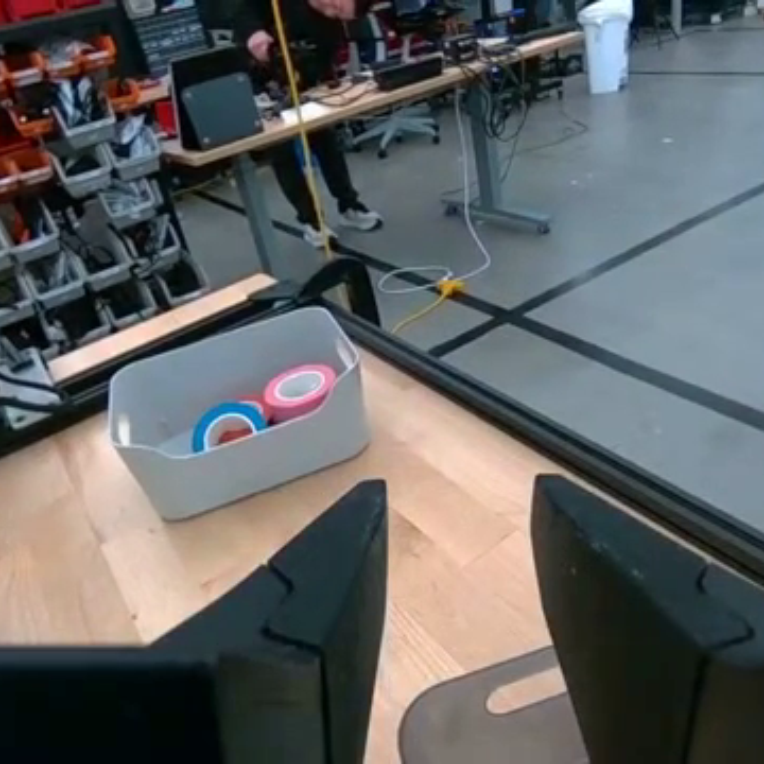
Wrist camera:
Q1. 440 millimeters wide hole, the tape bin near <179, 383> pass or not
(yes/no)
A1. Yes.

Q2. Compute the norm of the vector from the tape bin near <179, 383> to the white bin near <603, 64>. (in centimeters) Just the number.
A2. 515.6

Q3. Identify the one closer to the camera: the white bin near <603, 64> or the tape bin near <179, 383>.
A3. tape bin

